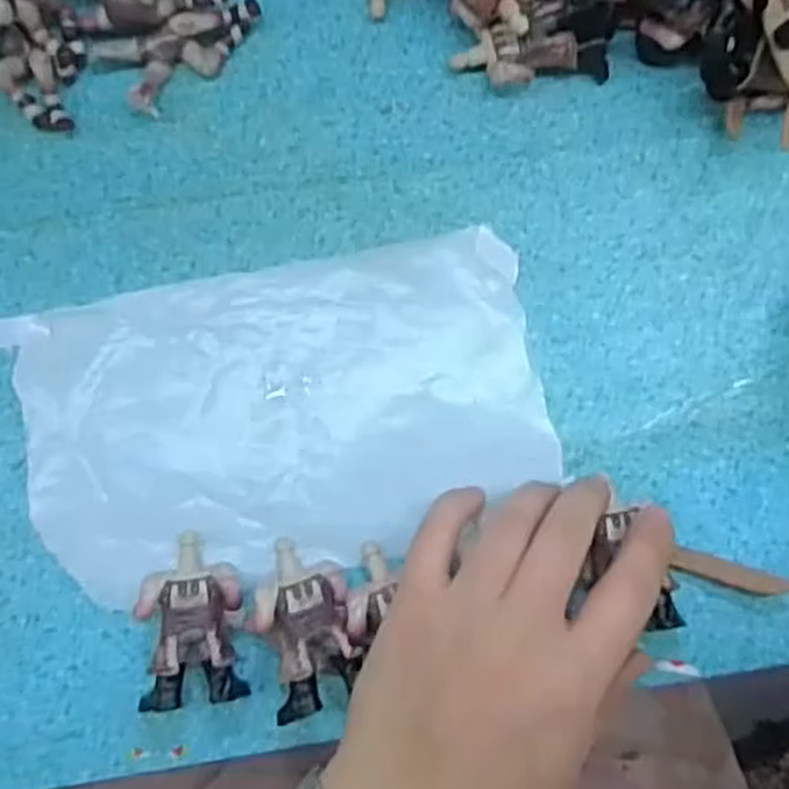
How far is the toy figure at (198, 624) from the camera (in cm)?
32.0
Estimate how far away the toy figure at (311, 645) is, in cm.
32.0
